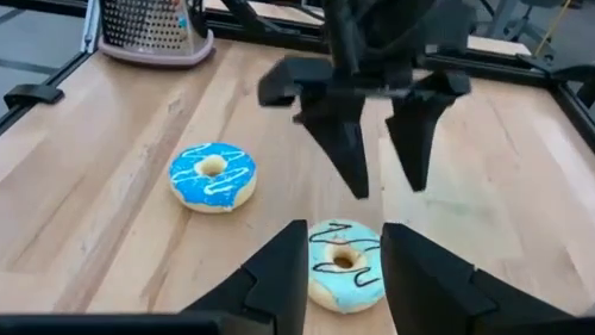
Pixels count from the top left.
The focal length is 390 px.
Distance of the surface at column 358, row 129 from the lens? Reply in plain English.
The distance between the lens and the surface at column 358, row 129 is 0.270m.
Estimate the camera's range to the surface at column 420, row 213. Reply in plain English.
The surface at column 420, row 213 is at a depth of 0.393m.
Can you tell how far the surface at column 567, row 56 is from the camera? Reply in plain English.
Measured from the camera, the surface at column 567, row 56 is 2.594m away.
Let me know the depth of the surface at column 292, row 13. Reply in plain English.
Judging by eye, the surface at column 292, row 13 is 0.714m from the camera.
